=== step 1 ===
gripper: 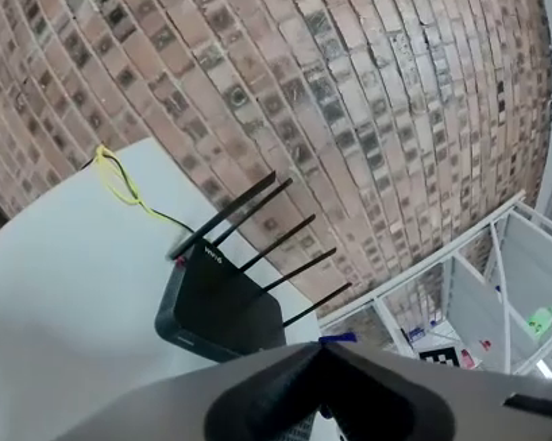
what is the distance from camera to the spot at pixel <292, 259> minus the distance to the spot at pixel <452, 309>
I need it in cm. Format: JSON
{"value_cm": -27.4}
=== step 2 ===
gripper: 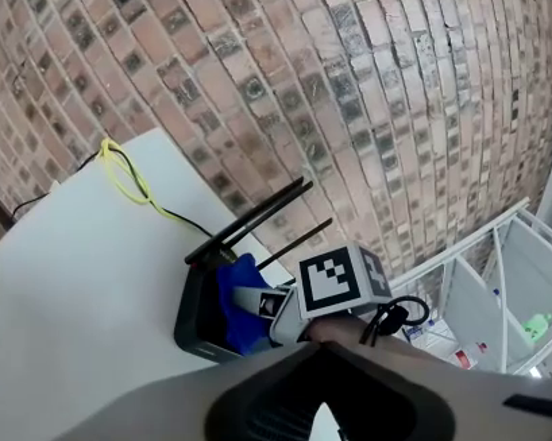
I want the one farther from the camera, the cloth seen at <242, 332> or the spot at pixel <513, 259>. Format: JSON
{"value": "spot at pixel <513, 259>"}
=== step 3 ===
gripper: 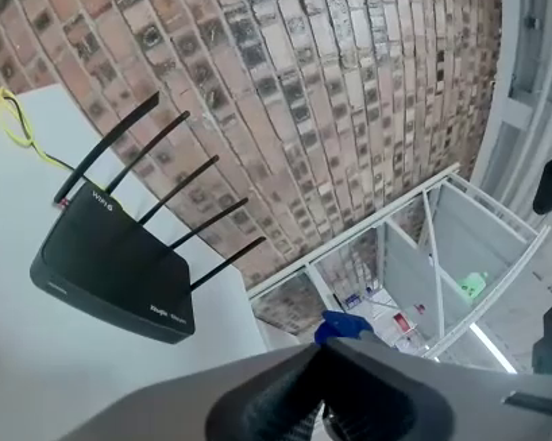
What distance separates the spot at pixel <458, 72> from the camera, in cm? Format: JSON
{"value_cm": 55.0}
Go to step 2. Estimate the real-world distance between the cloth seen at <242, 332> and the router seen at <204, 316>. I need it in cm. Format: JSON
{"value_cm": 5.1}
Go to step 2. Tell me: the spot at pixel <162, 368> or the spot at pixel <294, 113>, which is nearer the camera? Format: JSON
{"value": "spot at pixel <162, 368>"}
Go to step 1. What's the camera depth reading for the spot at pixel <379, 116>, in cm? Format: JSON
{"value_cm": 47.9}
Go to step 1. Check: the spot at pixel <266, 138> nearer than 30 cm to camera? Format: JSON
{"value": false}
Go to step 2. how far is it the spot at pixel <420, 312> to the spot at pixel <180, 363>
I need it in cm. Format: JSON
{"value_cm": 155.7}
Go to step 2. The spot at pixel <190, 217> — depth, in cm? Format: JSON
{"value_cm": 39.6}
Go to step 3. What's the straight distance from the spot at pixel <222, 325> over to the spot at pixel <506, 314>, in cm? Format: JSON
{"value_cm": 377.3}
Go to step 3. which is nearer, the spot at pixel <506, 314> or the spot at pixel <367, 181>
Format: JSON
{"value": "spot at pixel <367, 181>"}
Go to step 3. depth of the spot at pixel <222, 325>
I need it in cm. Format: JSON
{"value_cm": 48.8}
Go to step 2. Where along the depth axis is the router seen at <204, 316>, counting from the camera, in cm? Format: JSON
{"value_cm": 23.3}
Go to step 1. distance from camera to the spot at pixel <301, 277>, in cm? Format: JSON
{"value_cm": 75.5}
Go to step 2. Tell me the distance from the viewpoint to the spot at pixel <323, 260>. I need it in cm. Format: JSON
{"value_cm": 18.6}
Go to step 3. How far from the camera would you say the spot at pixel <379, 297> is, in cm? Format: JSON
{"value_cm": 155.9}
